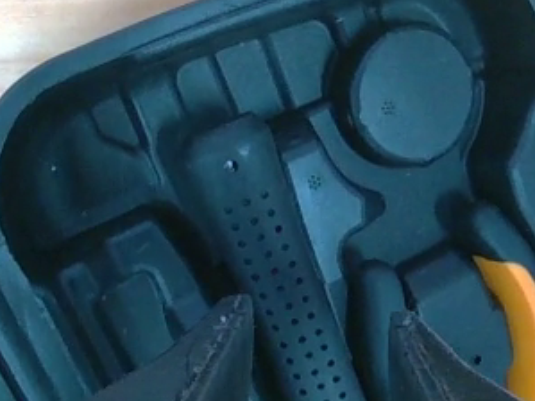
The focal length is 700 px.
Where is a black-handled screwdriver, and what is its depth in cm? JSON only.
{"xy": [235, 170], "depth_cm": 15.7}
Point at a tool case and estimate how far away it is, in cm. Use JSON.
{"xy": [387, 86], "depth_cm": 17.6}
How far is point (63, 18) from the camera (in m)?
0.165
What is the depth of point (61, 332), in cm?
14.4
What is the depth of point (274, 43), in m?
0.175
